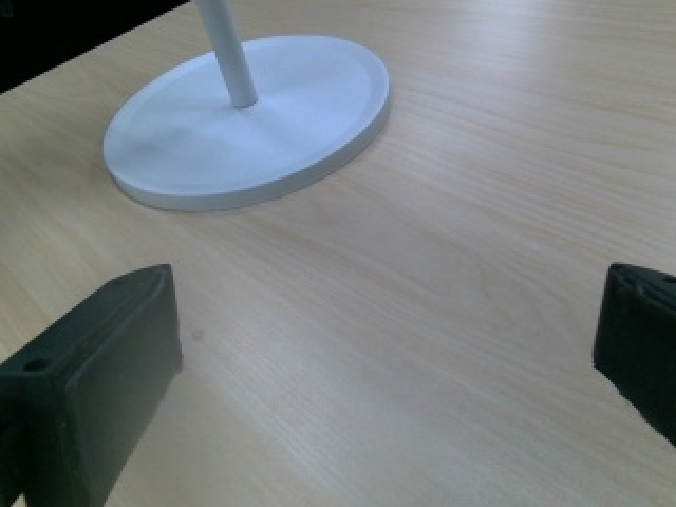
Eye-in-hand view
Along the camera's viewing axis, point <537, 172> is ten inches out.
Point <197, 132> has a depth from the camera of twelve inches.
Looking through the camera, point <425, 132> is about eleven inches away.
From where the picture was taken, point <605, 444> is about six inches away.
